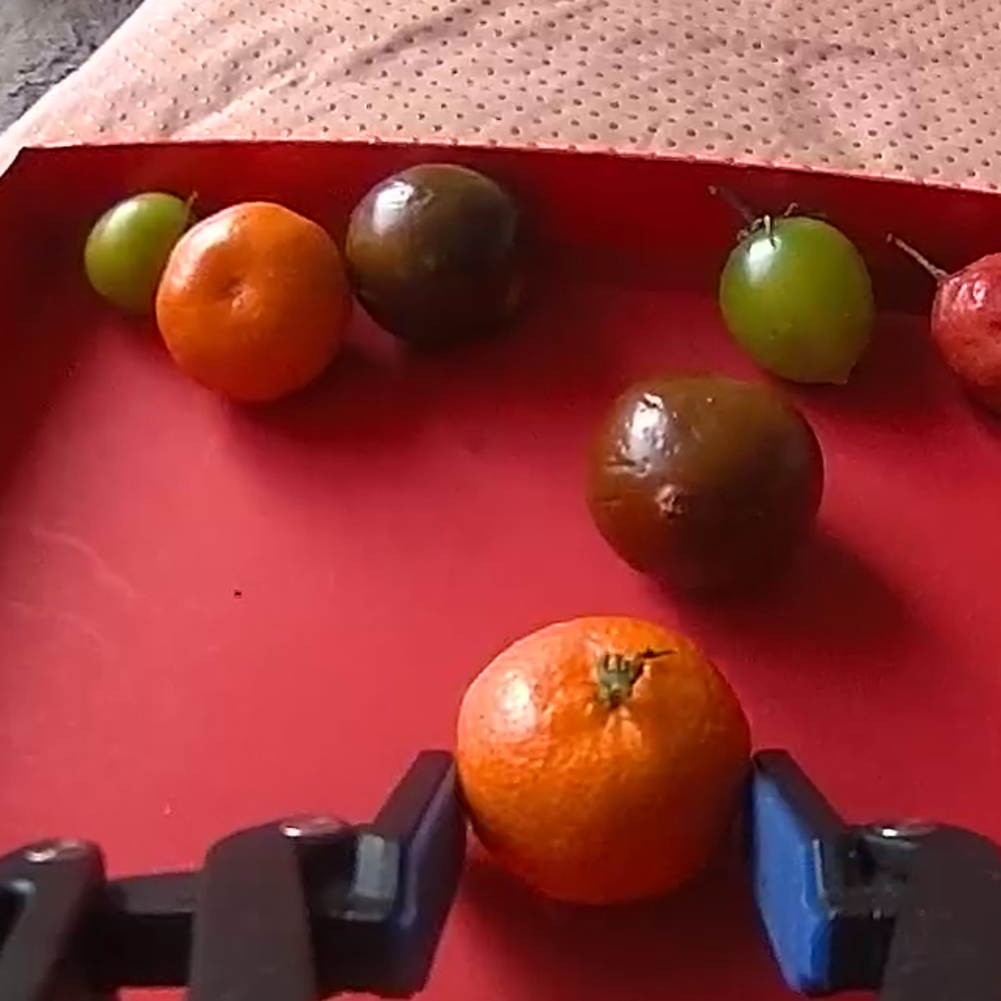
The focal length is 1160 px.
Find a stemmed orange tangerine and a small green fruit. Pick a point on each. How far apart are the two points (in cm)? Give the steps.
Stemmed orange tangerine: pixel (604, 761), depth ≈ 14.0 cm
Small green fruit: pixel (136, 250), depth ≈ 23.6 cm
Gap across the image ≈ 13.3 cm
Depth gap = 23.6 - 14.0 = 9.6 cm
Total distance = √(gap across the image² + depth gap²) = √(13.3² + 9.6²) = 16.4 cm
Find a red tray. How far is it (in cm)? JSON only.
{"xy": [206, 597], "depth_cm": 20.2}
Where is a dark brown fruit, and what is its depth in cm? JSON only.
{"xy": [705, 481], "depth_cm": 18.4}
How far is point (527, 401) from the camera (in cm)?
23.3
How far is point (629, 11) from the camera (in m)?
0.33
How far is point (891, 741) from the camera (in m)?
0.19
